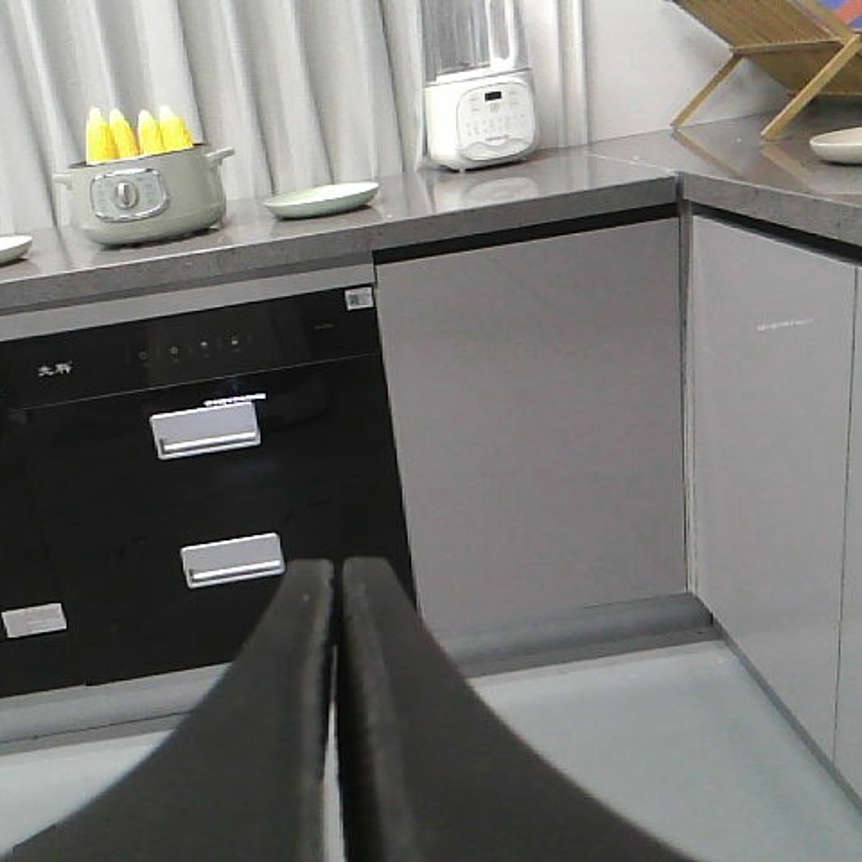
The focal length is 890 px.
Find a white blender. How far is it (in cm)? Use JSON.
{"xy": [476, 90], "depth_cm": 166.2}
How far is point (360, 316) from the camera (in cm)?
137.1
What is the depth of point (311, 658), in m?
0.089
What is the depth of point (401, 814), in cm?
6.3
